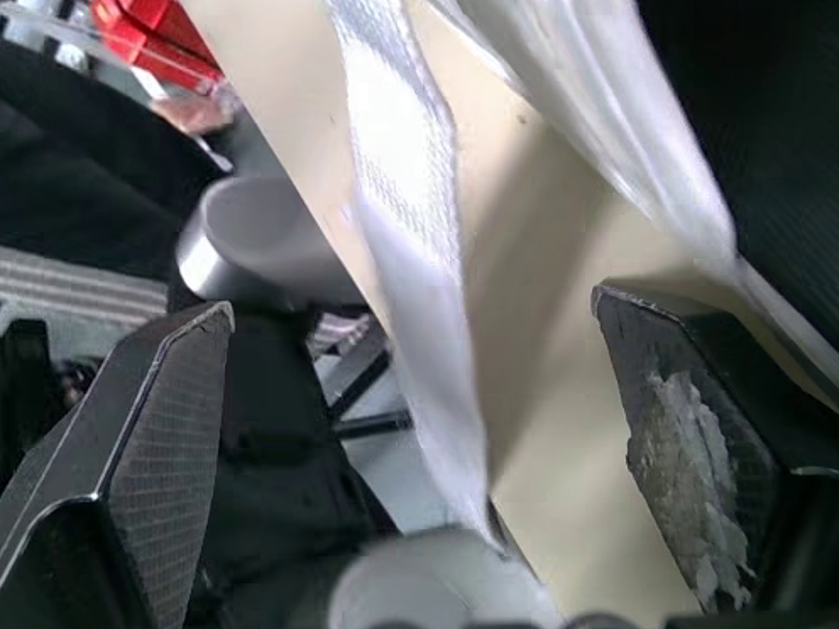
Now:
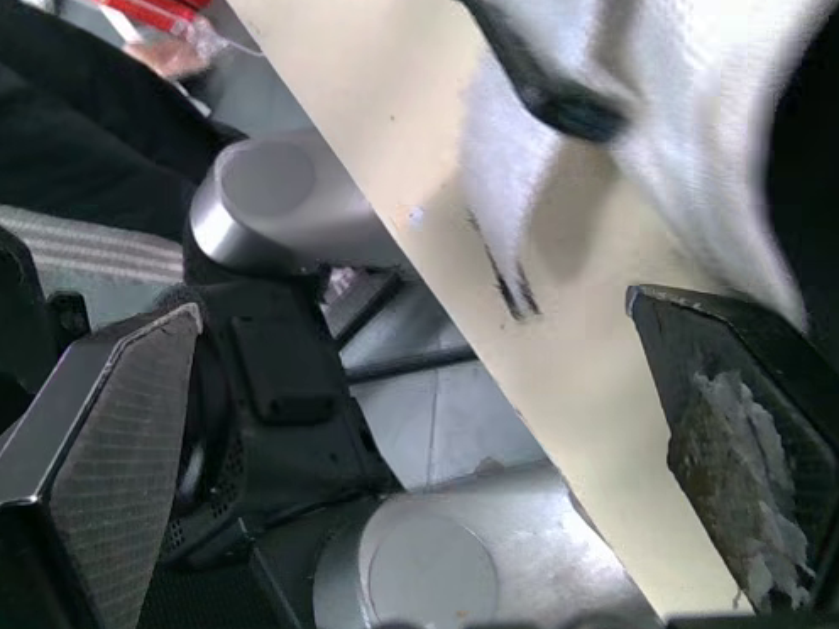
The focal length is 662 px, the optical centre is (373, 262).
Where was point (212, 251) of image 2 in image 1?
[197, 286]
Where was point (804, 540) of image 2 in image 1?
on the gripper
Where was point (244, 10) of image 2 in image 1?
[204, 23]
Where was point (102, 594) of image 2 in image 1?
on the gripper
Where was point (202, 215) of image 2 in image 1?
[187, 250]
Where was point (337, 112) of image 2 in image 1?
[283, 121]
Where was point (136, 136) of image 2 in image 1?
[151, 184]
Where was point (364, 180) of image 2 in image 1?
[307, 188]
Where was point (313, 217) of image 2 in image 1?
[301, 251]
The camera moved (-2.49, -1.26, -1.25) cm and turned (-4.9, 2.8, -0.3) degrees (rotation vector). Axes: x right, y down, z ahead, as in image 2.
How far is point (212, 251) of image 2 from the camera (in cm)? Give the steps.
Match in image 1: (197, 286)
Lens distortion: small
Without the rotation = (197, 286) rotated by (4.9, -2.8, 0.3) degrees = (162, 228)
Disparity in x = 162 - 212 = -50 px
Pixels from centre = 162 - 373 = -211 px
Depth = (focal length * move right - pixels from centre * move ahead) / disparity = (662 * (-2.49) - (-211) * (-1.25)) / (-50) = (-1648.38 - 263.75) / (-50) = -1912.13 / (-50) = 38.2 cm
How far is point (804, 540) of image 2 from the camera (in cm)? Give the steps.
Match in image 1: it moves with the camera, so can't triangulate
Depth by eye ~ 6.5 cm
